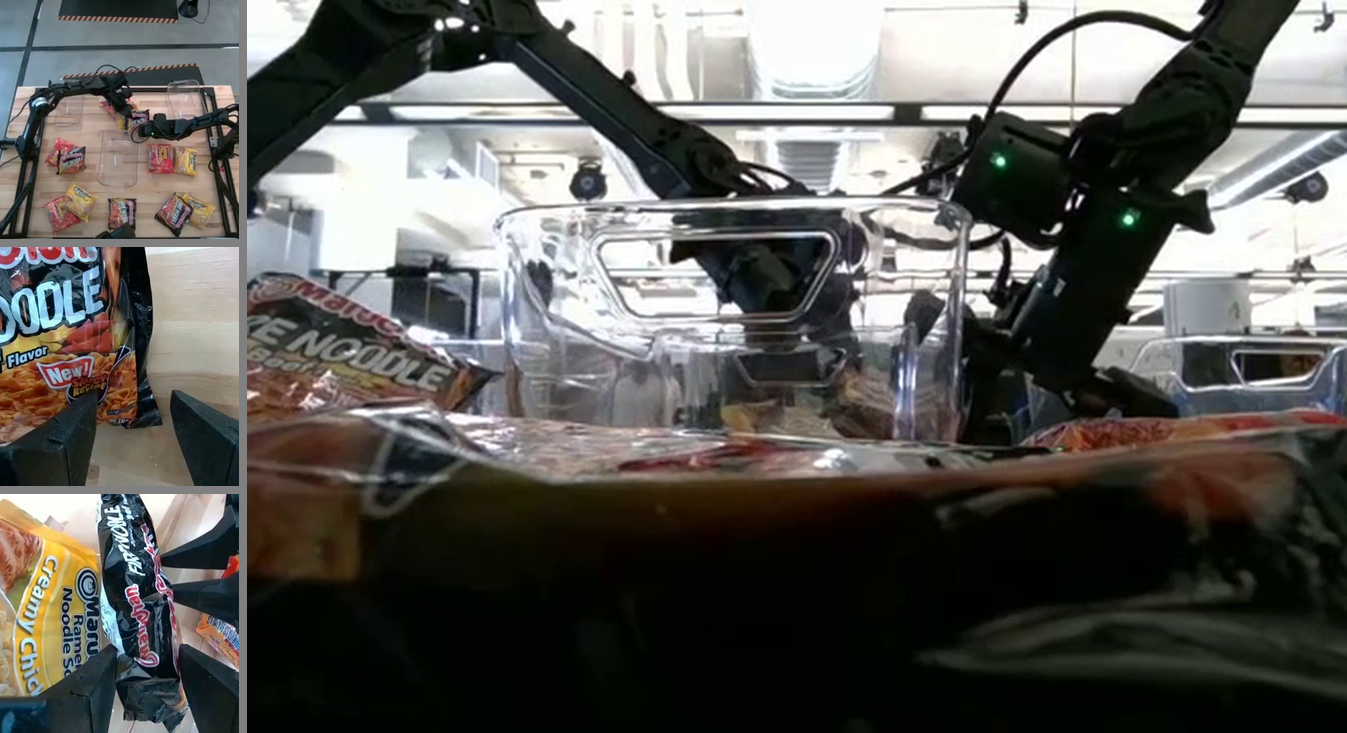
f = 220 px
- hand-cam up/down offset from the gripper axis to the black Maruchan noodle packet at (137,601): up by 1.1 inches
